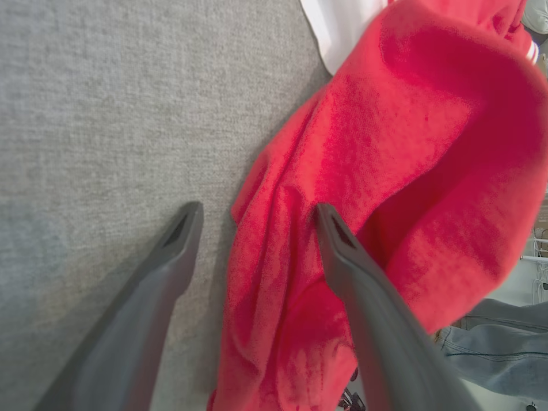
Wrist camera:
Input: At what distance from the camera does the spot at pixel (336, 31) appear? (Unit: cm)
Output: 14.3cm
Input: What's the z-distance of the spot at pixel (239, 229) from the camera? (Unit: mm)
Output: 103mm
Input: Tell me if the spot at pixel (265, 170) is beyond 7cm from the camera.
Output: yes
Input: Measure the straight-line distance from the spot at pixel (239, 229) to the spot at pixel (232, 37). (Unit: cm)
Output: 7.2cm
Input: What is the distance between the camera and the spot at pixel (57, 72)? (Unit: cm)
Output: 6.8cm
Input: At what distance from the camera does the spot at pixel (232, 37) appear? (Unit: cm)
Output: 10.2cm
